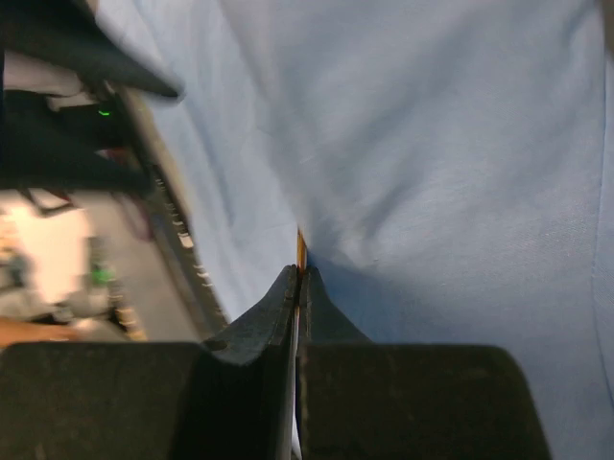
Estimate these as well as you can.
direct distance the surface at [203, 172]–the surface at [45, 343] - 33.0 centimeters
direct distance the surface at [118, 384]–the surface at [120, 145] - 56.3 centimeters
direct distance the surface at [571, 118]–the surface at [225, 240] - 26.9 centimeters
